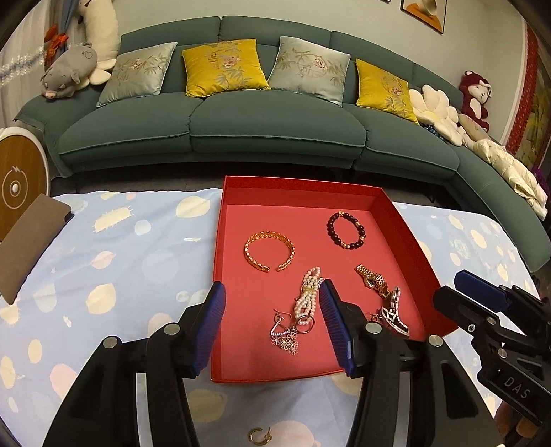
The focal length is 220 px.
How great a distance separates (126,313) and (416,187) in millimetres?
1650

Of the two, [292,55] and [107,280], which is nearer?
[107,280]

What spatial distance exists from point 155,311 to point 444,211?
580mm

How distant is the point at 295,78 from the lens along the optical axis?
980 millimetres

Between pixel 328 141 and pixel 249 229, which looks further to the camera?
pixel 328 141

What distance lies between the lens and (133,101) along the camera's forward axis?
771 millimetres

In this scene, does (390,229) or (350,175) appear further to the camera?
(350,175)

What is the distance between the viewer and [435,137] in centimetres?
96.7

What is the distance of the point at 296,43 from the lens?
3.078ft

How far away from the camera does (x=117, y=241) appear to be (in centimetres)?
24.0

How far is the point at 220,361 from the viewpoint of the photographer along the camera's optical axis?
158 millimetres

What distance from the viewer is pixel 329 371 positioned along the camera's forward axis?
0.168m

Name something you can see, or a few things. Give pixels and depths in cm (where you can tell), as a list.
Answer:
- pearl bracelet [310, 295]
- bench [130, 248]: 23.6 cm
- gold watch [374, 279]: 23.7 cm
- gold cuff [269, 251]: 26.4 cm
- silver watch [393, 318]: 20.1 cm
- dark bead bracelet [346, 230]

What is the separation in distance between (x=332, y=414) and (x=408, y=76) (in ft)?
6.207

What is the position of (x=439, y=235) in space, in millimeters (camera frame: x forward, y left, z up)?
(338, -314, -19)

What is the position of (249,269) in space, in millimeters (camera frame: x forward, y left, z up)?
(242, 29, -51)

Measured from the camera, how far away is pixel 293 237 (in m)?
0.288

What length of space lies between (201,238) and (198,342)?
0.674 feet
